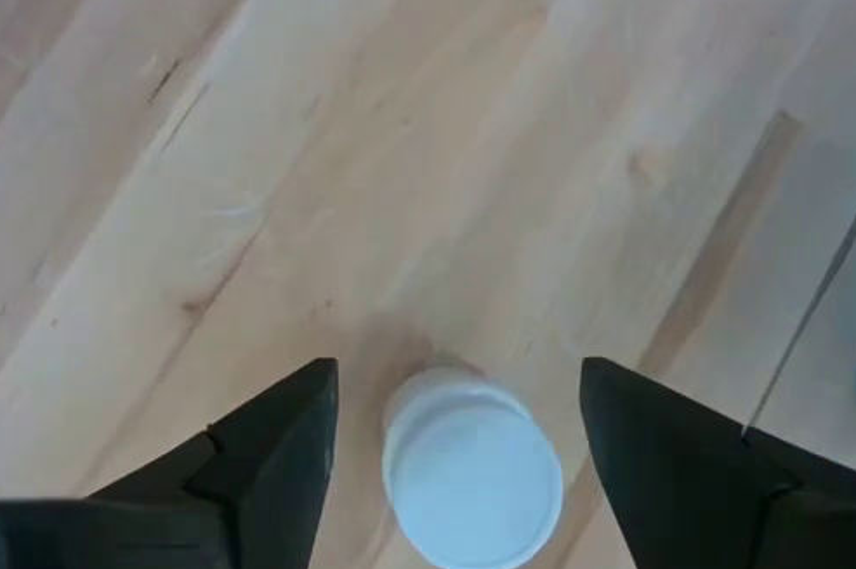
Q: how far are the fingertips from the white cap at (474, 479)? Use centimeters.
2.1 cm
